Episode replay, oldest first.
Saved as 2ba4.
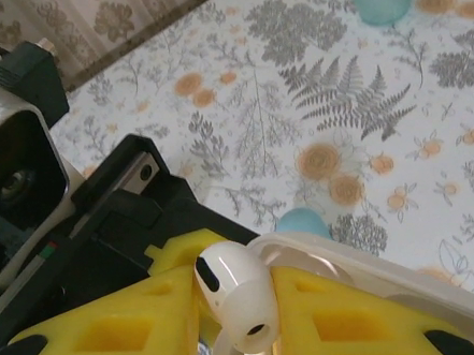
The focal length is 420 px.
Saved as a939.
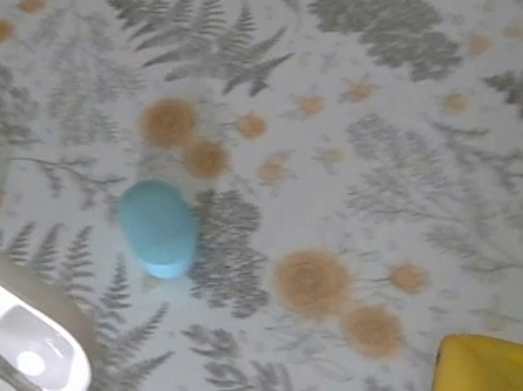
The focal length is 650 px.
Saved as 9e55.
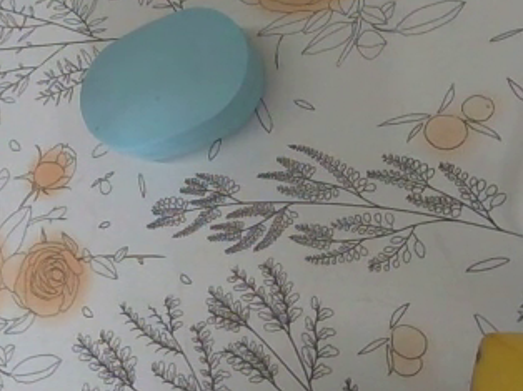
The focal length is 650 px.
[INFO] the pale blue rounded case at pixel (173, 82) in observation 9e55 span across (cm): 5.9
